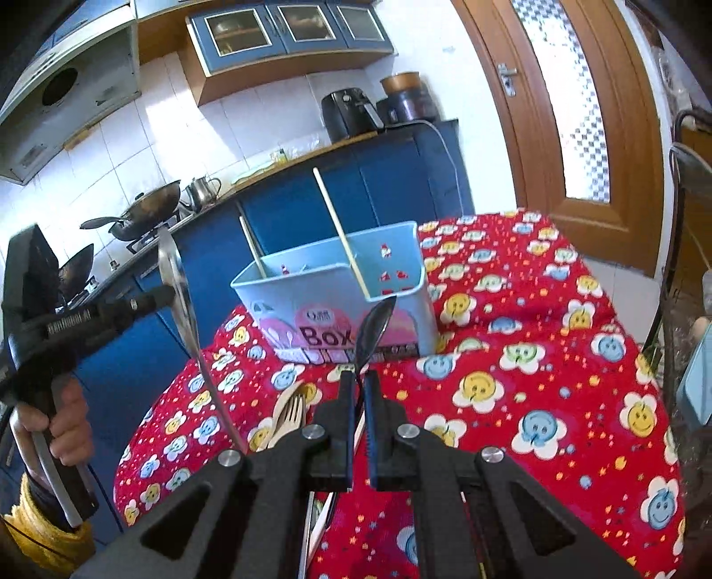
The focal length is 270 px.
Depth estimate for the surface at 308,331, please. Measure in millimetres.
Roughly 263 millimetres
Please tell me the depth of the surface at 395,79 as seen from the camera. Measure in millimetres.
Roughly 1045 millimetres
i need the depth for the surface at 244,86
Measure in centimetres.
Roughly 92.9 centimetres
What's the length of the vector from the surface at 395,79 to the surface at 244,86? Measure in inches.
Roughly 30.6 inches
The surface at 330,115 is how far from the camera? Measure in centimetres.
Roughly 108.8 centimetres
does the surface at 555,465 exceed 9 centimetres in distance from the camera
Yes
